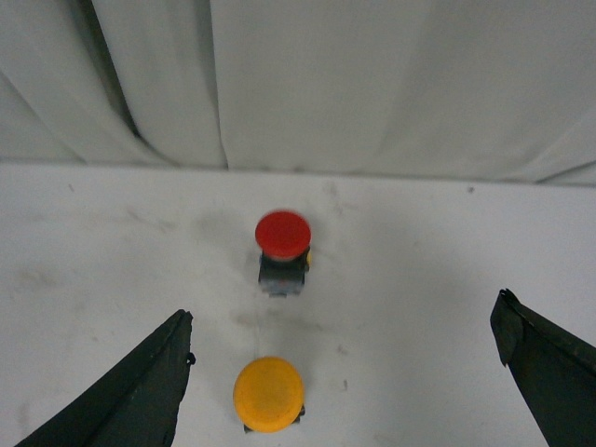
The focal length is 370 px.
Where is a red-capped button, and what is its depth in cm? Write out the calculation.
Position in the image: (282, 233)
Edge pixels: (255, 234), (310, 234)
Span in pixels = 310 − 255 = 55 px
Physical span ≈ 3.7 cm
Distance from the camera = focal length × physical span ÷ span in pixels = 370 × 3.7 ÷ 55 = 24.9 cm
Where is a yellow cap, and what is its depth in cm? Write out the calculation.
Position in the image: (267, 388)
Edge pixels: (234, 394), (303, 394)
Span in pixels = 303 − 234 = 69 px
Physical span ≈ 3.7 cm
Distance from the camera = focal length × physical span ÷ span in pixels = 370 × 3.7 ÷ 69 = 19.8 cm
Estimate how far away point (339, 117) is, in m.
0.29
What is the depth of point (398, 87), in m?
0.26
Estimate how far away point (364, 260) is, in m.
0.33
